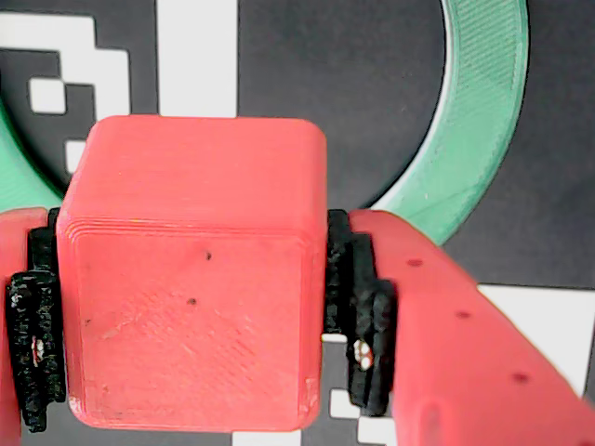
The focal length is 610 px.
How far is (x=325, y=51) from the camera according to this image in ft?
0.563

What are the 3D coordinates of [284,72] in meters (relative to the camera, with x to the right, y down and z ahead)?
(-0.010, -0.041, 0.174)

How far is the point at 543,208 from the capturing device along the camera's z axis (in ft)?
0.602

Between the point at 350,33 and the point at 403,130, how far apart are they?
3.1 centimetres

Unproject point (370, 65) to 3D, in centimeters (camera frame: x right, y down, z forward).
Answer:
(1.5, -4.2, 17.1)

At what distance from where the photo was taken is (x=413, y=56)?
0.169 meters

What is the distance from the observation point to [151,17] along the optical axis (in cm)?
17.0

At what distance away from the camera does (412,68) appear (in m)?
0.170

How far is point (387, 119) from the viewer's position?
0.176 meters

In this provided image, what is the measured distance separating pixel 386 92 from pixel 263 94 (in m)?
0.035

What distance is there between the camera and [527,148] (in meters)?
0.176

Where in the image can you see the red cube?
[194,279]

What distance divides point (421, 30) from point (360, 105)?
2.7cm

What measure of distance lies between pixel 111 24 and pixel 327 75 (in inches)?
2.52

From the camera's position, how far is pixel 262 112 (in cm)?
17.9
